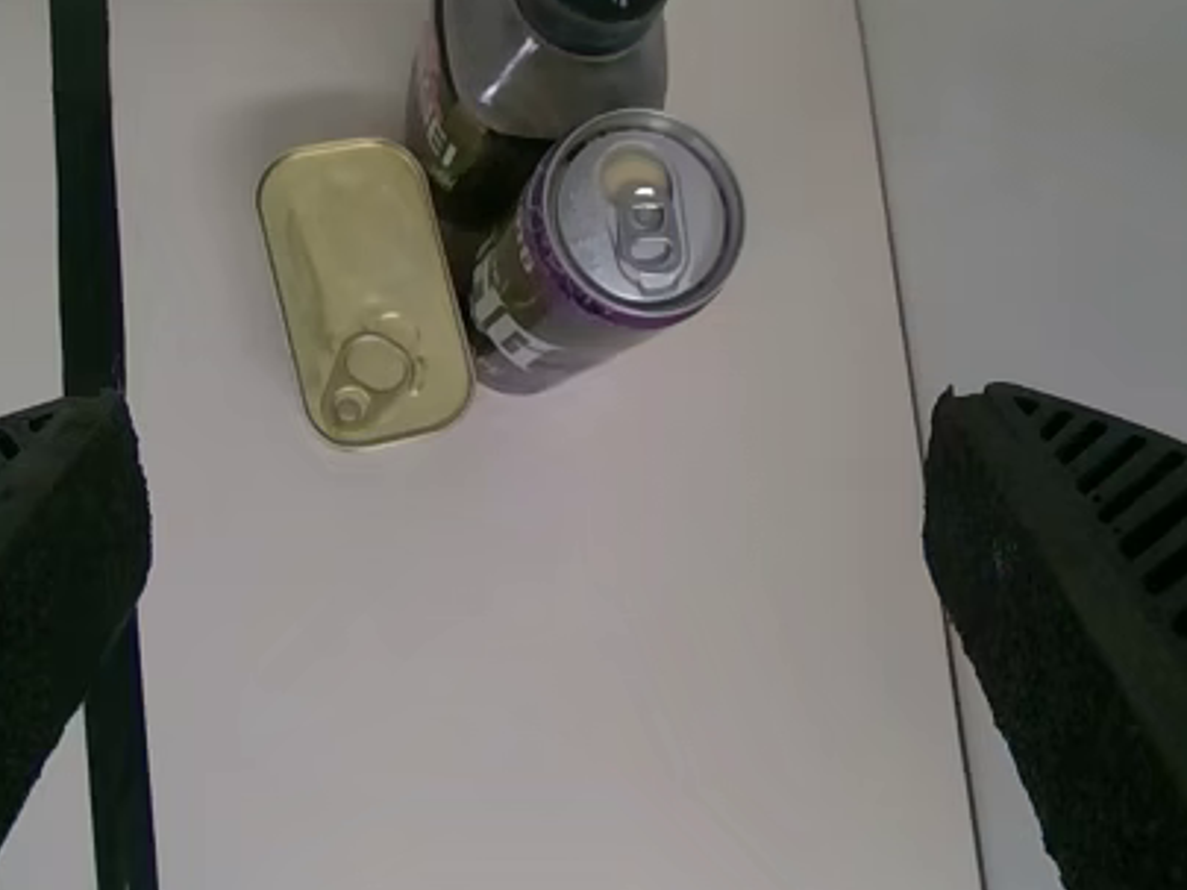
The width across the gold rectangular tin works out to 2 inches.
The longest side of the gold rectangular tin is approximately 4 inches.
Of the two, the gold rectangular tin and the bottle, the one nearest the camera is the bottle.
